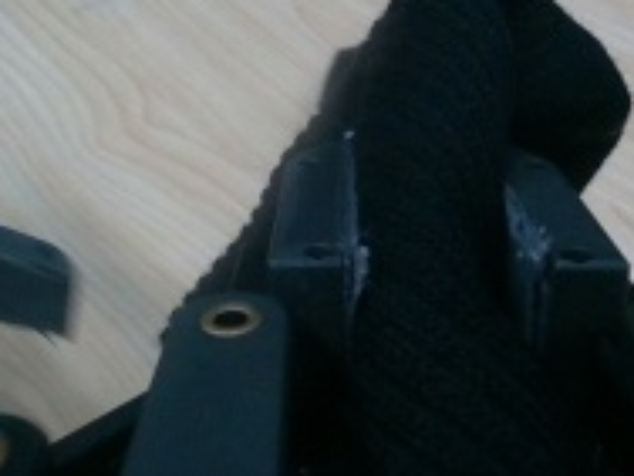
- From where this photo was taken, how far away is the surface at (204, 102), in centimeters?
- About 36 cm
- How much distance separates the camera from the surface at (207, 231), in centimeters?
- About 31 cm
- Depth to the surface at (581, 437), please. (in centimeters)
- About 7 cm
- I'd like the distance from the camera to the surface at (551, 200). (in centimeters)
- About 9 cm
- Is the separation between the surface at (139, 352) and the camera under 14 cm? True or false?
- False
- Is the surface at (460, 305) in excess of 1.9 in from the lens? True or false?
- True
